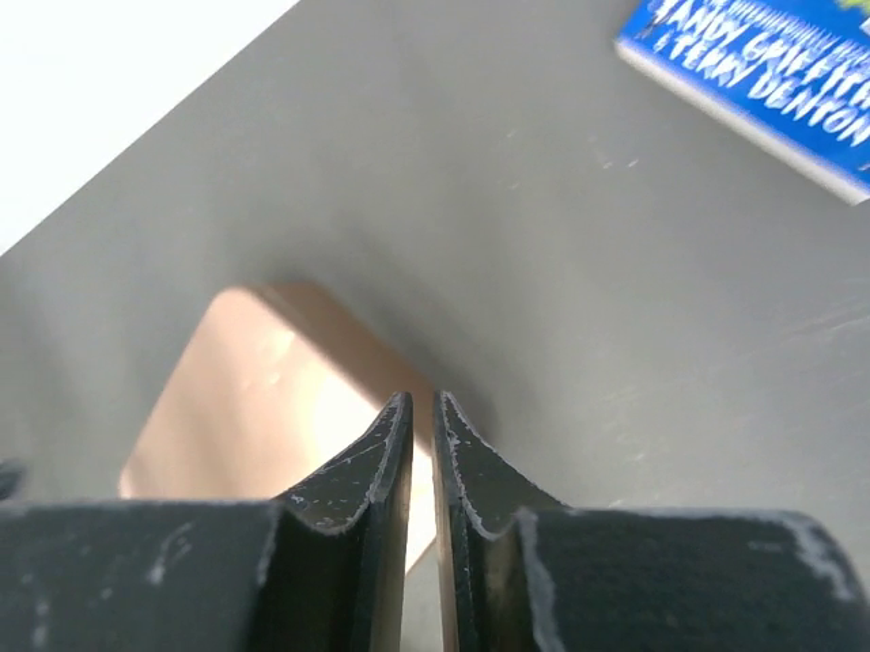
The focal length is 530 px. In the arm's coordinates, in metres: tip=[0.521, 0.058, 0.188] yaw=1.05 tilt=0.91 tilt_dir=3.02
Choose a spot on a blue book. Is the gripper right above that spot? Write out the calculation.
Blue book: at (761, 68)
Where the gripper would land: (556, 350)
Gap right in the picture ≈ 0.092 m
Gap up in the picture ≈ 0.127 m
Picture right, in the arm's axes = (cos(yaw), sin(yaw)) = (cos(1.05), sin(1.05)) = (0.498, 0.867)
Picture up, in the arm's axes = (-sin(yaw), cos(yaw)) = (-0.867, 0.498)
Move = gap right × picture right + gap up × picture up = 0.092 × (0.498, 0.867) + 0.127 × (-0.867, 0.498) = (-0.064, 0.143) m
Target = tip + move = (0.521, 0.058) + (-0.064, 0.143) = (0.457, 0.201) m
Distance to move = √((-0.064)² + 0.143²) = 0.157 m
Lined up (within 0.02 m)? 0.157 ≥ 0.02, so no
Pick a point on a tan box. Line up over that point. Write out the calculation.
Tan box: at (258, 394)
Where the gripper would land: (556, 350)
Gap right in the picture ≈ -0.148 m
Gap up in the picture ≈ -0.025 m
Picture right, in the arm's axes = (cos(yaw), sin(yaw)) = (cos(1.05), sin(1.05)) = (0.498, 0.867)
Picture up, in the arm's axes = (-sin(yaw), cos(yaw)) = (-0.867, 0.498)
Move = gap right × picture right + gap up × picture up = -0.148 × (0.498, 0.867) + (-0.025) × (-0.867, 0.498) = (-0.052, -0.141) m
Target = tip + move = (0.521, 0.058) + (-0.052, -0.141) = (0.469, -0.083) m
Distance to move = √((-0.052)² + (-0.141)²) = 0.150 m
Lined up to begin with (within 0.02 m)? 0.150 ≥ 0.02, so no
